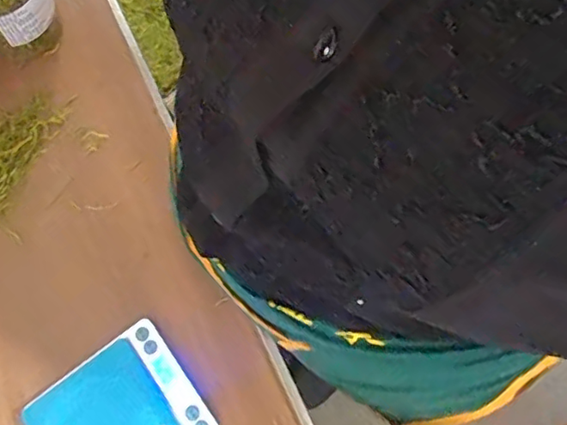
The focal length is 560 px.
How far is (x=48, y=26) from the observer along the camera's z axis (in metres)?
0.524

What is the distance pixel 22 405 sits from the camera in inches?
17.86

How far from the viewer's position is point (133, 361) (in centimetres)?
46.3

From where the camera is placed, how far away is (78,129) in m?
0.522

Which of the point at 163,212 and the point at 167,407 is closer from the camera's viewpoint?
the point at 167,407

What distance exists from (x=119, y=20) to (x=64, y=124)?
0.132 m

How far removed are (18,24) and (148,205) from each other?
0.214 meters

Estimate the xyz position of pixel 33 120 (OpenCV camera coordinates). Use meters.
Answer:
(-0.251, -0.091, 0.519)

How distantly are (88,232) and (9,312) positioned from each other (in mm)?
97

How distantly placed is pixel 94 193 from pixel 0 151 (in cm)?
10.0

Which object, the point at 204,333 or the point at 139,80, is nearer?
the point at 204,333

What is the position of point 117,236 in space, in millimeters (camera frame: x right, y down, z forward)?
(-154, 22, 499)

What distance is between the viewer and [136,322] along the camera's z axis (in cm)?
47.3

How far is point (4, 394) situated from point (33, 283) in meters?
0.092

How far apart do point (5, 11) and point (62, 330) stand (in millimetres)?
291

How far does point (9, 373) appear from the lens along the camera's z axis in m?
0.460

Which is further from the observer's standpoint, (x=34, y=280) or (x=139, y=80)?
(x=139, y=80)

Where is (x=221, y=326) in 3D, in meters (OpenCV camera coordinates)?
(-0.056, 0.095, 0.485)

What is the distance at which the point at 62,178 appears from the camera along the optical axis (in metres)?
0.510

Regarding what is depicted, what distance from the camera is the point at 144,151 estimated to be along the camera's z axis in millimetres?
523

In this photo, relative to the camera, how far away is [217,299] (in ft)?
1.612
